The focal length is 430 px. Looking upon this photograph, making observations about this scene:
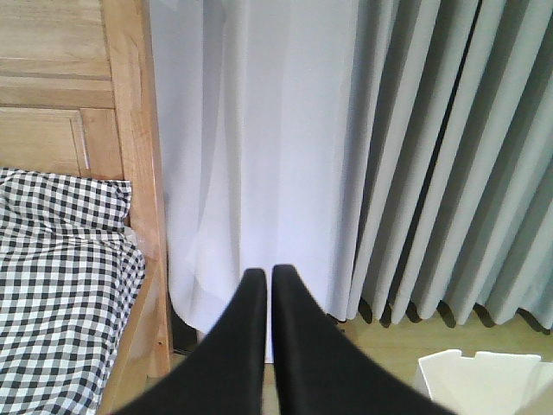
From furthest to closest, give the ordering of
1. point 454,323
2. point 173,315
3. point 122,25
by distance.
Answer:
point 454,323, point 173,315, point 122,25

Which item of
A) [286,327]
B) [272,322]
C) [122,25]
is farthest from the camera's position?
[122,25]

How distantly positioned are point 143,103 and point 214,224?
13.22 inches

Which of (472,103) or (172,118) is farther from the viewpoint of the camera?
(472,103)

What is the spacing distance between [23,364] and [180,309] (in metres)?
0.477

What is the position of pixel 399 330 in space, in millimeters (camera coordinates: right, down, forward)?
(417, 444, 1355)

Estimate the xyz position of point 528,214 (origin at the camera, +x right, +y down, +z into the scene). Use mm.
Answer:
(739, 71, 1220)

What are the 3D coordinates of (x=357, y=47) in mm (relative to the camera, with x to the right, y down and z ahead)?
(191, -299, 908)

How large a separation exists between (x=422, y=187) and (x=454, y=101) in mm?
243

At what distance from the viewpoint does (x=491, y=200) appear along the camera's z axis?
1183 mm

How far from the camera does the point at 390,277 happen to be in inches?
49.63

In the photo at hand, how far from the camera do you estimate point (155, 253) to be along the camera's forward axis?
0.943 meters

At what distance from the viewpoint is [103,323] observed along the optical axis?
0.645 metres

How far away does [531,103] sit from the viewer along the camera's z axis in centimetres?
104.1

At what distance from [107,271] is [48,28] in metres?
0.416

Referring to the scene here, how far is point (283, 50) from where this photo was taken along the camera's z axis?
0.860 m

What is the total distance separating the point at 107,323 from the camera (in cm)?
65.1

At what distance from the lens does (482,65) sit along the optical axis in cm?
95.7

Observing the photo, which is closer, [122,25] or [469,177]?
[122,25]

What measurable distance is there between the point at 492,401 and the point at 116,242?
719 mm

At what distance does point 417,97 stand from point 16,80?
2.819ft

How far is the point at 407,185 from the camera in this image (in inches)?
44.11

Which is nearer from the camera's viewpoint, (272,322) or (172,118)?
(272,322)
